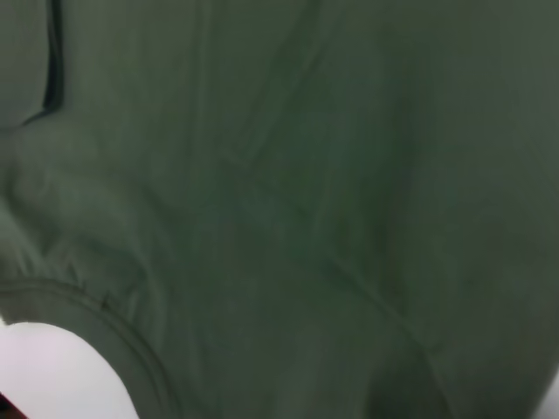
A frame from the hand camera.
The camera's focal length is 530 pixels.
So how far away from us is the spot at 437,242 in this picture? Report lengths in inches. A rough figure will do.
8
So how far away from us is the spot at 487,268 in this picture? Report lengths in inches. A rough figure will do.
8
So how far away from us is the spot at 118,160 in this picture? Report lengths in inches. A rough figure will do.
12
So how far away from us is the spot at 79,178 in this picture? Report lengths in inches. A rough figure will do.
13
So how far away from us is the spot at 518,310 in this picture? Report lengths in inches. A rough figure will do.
7
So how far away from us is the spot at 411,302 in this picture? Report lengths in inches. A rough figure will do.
8
